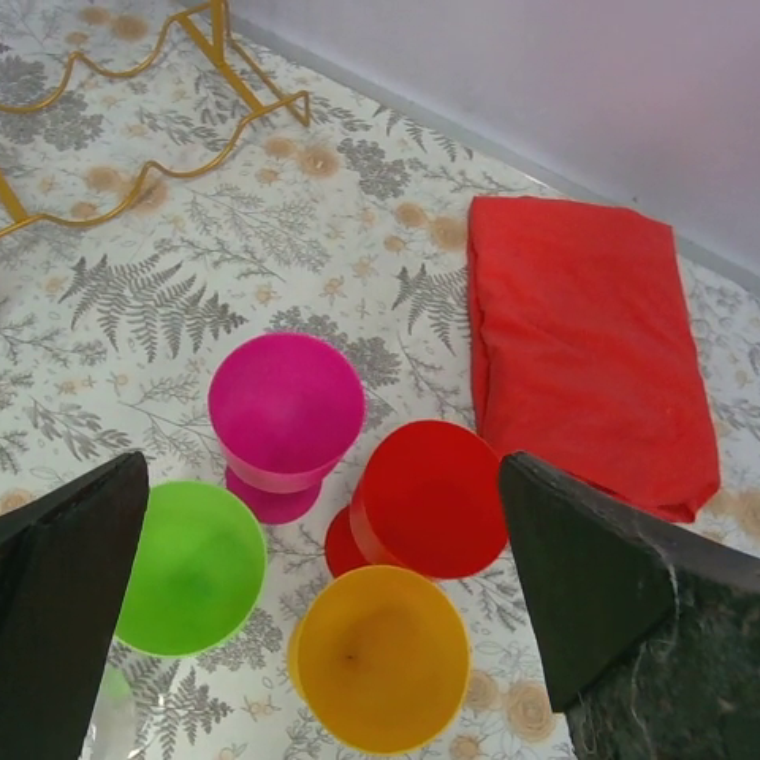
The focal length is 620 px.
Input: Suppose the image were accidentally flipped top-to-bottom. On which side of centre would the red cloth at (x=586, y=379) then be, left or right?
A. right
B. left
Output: A. right
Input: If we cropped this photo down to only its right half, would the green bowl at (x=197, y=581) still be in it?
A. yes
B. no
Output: B. no
